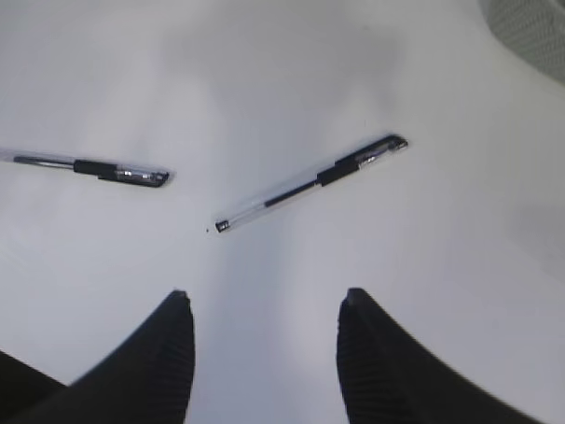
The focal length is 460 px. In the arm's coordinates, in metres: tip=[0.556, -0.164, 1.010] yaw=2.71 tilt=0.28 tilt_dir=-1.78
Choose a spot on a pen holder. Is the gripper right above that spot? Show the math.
Pen holder: pixel (529, 25)
Going straight down, the gripper lands at: (276, 197)
Error right in the picture ≈ 0.151 m
Error up in the picture ≈ 0.110 m
Picture right, in the arm's axes = (cos(yaw), sin(yaw)) = (cos(2.71), sin(2.71)) = (-0.908, 0.418)
Picture up, in the arm's axes = (-sin(yaw), cos(yaw)) = (-0.418, -0.908)
Move = error right × picture right + error up × picture up = 0.151 × (-0.908, 0.418) + 0.110 × (-0.418, -0.908) = (-0.183, -0.037) m
Target = tip + move = (0.556, -0.164) + (-0.183, -0.037) = (0.373, -0.201) m
Length of the move = √((-0.183)² + (-0.037)²) = 0.187 m
Lined up (within 0.02 m)? 0.187 ≥ 0.02, so no
